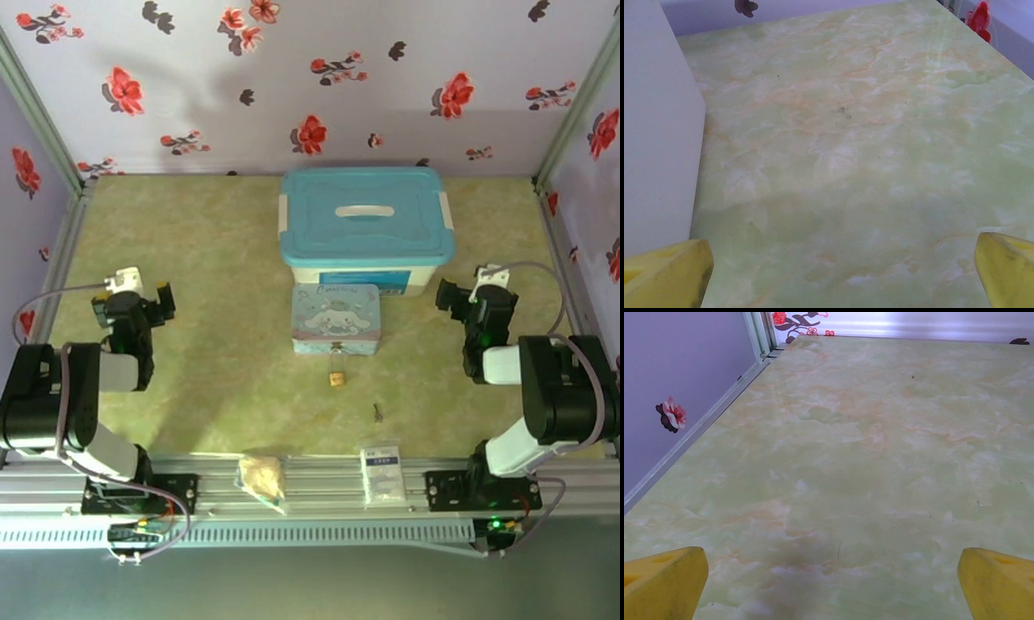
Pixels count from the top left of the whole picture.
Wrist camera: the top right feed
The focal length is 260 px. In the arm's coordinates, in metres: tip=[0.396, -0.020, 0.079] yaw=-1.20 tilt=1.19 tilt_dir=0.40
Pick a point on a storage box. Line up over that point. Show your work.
Storage box: at (654, 152)
Spot straight below the gripper: (851, 299)
Error right in the picture ≈ -0.103 m
Error up in the picture ≈ 0.060 m
Picture right, in the arm's axes = (cos(yaw), sin(yaw)) = (cos(-1.20), sin(-1.20)) = (0.362, -0.932)
Picture up, in the arm's axes = (-sin(yaw), cos(yaw)) = (0.932, 0.362)
Move = error right * picture right + error up * picture up = -0.103 * (0.362, -0.932) + 0.060 * (0.932, 0.362) = (0.019, 0.118) m
New position = tip + move = (0.396, -0.020) + (0.019, 0.118) = (0.415, 0.098) m
Distance to move = sqrt(0.019^2 + 0.118^2) = 0.120 m
Lined up before moving (within 0.02 m)? 0.120 >= 0.02, so no
